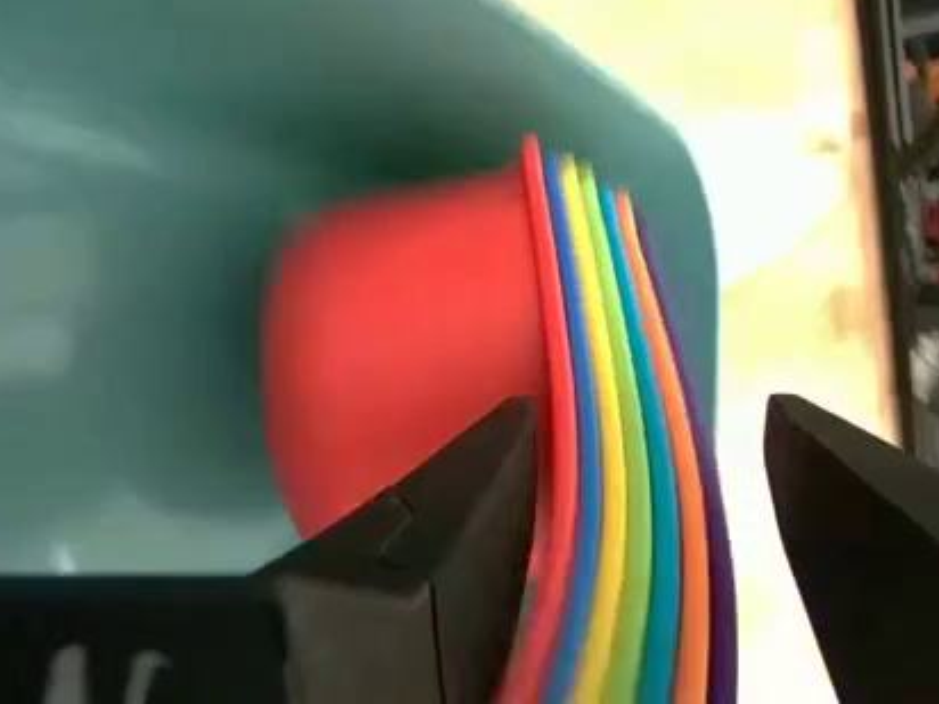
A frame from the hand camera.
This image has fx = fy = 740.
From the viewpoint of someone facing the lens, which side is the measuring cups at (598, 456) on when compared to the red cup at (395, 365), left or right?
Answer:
left
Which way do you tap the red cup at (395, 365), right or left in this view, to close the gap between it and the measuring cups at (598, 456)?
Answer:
right
